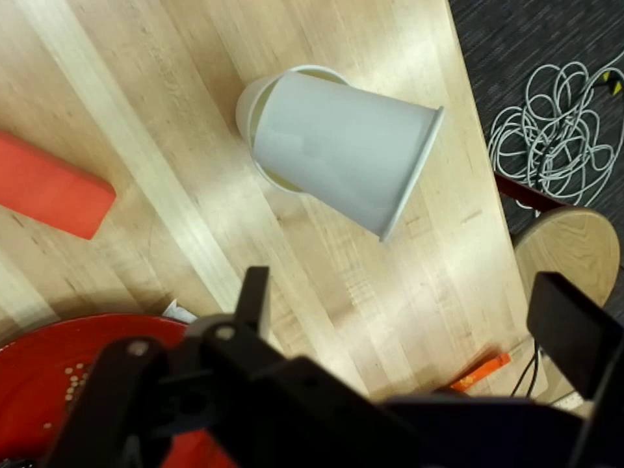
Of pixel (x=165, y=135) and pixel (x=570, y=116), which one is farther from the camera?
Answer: pixel (x=570, y=116)
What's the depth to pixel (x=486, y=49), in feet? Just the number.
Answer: 5.1
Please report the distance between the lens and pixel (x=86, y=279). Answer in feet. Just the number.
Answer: 1.2
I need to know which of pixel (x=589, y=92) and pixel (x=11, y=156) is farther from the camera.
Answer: pixel (x=589, y=92)
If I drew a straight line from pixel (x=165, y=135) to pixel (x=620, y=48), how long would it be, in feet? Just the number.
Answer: 6.5
